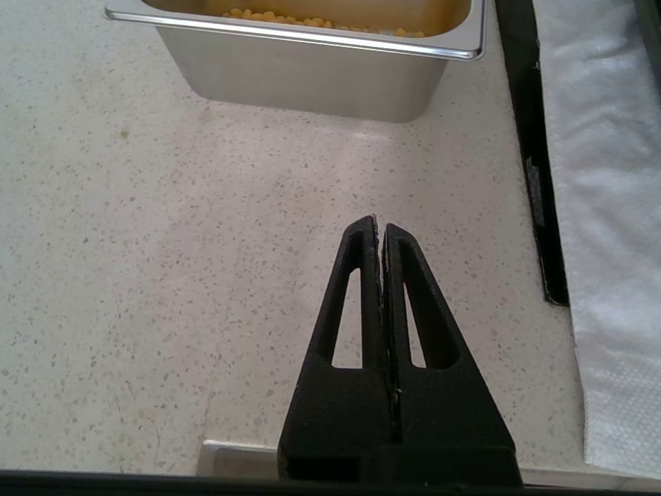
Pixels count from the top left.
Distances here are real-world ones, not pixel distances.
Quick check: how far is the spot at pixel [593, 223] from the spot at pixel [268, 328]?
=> ~22.4cm
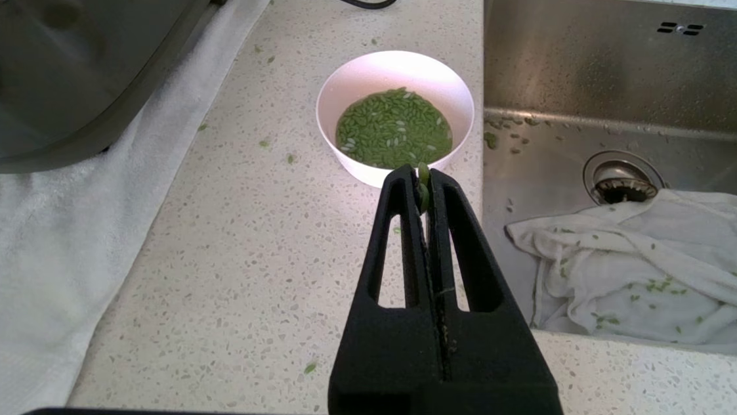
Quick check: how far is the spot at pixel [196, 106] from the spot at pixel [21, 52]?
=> ~18.7cm
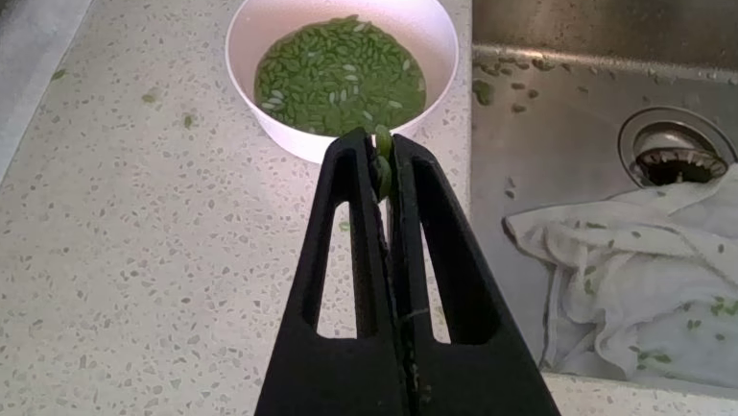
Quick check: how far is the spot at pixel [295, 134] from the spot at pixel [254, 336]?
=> ~10.6cm
